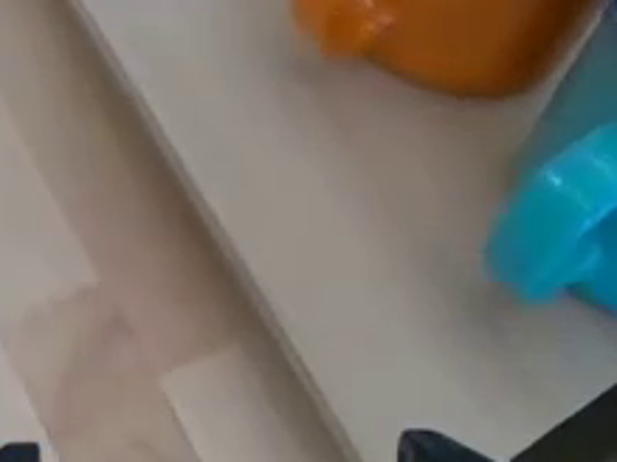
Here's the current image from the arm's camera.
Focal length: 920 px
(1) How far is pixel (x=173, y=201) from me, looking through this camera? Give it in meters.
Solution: The camera is 0.390 meters from pixel (x=173, y=201).
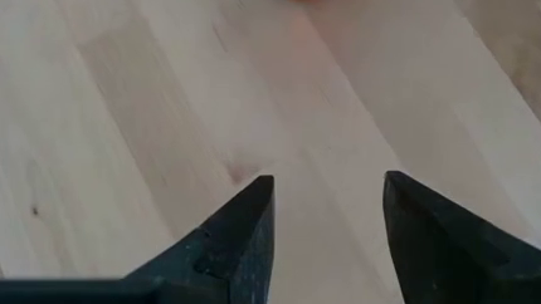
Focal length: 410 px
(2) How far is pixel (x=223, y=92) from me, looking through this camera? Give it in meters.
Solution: The camera is 0.260 meters from pixel (x=223, y=92).
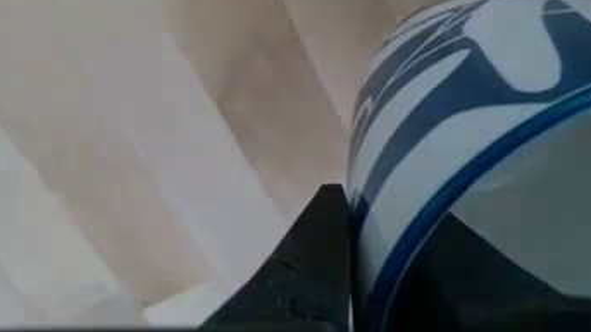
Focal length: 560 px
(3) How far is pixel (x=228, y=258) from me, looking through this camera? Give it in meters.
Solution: The camera is 0.292 meters from pixel (x=228, y=258).
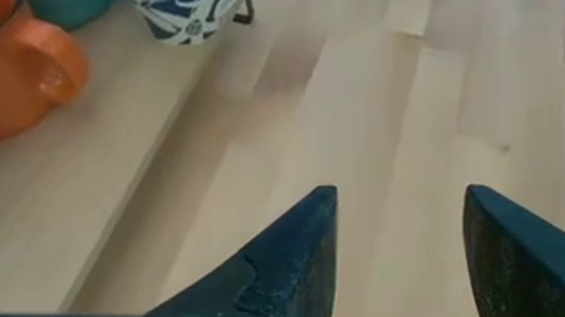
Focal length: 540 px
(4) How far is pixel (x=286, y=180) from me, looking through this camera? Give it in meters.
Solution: The camera is 0.444 meters from pixel (x=286, y=180).
